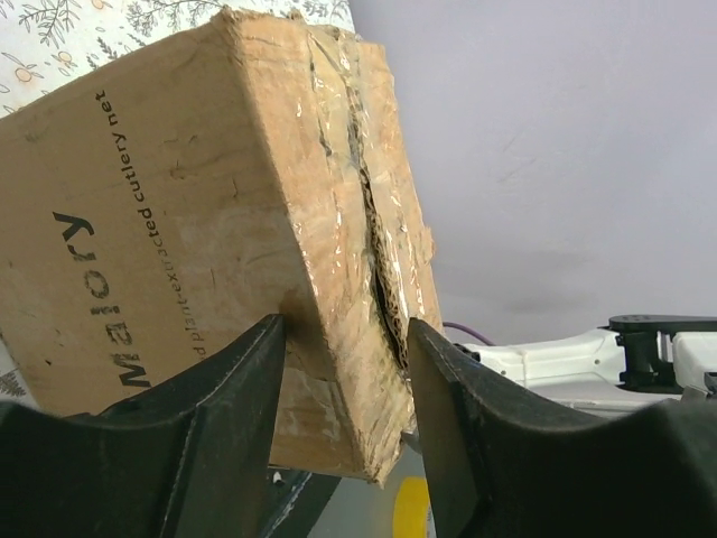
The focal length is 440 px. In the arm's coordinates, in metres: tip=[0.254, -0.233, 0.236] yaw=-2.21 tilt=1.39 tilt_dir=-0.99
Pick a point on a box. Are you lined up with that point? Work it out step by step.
Box: at (203, 224)
Where the gripper would land if it went straight down: (169, 341)
Gap right in the image ≈ -0.032 m (measured in the arm's xy plane; from this camera angle, the point appears right of the landing spot)
Gap up in the image ≈ 0.033 m
Image right, in the arm's axes = (cos(yaw), sin(yaw)) = (cos(-2.21), sin(-2.21)) = (-0.597, -0.803)
Image up, in the arm's axes = (-sin(yaw), cos(yaw)) = (0.803, -0.597)
Move = gap right × image right + gap up × image up = -0.032 × (-0.597, -0.803) + 0.033 × (0.803, -0.597) = (0.046, 0.006) m
Goal = tip + move = (0.254, -0.233) + (0.046, 0.006) = (0.300, -0.227) m
Length of the move = √(0.046² + 0.006²) = 0.046 m
Lined up (within 0.02 m)? 0.046 ≥ 0.02, so no
